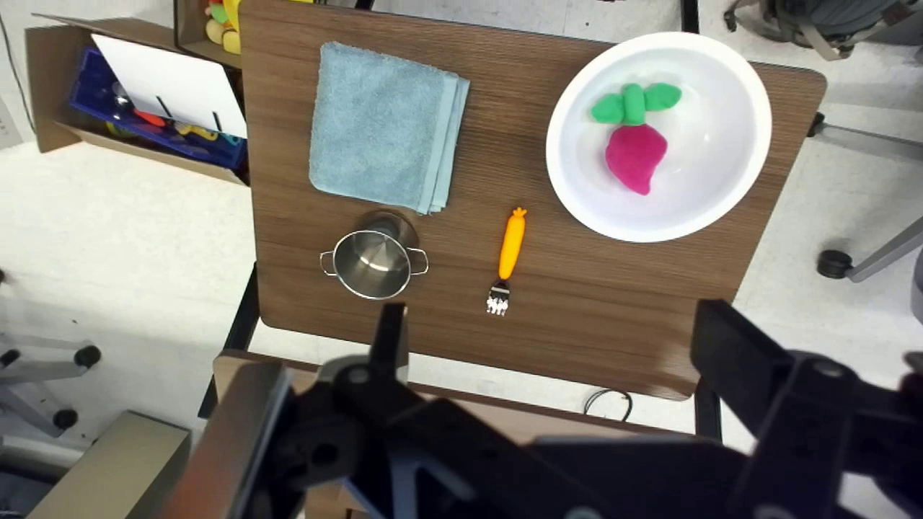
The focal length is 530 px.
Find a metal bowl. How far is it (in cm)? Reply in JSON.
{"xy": [371, 263], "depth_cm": 69.1}
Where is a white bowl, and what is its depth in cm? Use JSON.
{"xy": [721, 172], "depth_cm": 53.7}
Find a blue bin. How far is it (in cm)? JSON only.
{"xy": [93, 83], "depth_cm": 115.5}
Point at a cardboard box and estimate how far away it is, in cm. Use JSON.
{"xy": [49, 108], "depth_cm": 112.9}
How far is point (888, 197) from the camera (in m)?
1.247
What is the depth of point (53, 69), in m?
1.096
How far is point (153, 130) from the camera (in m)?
1.192
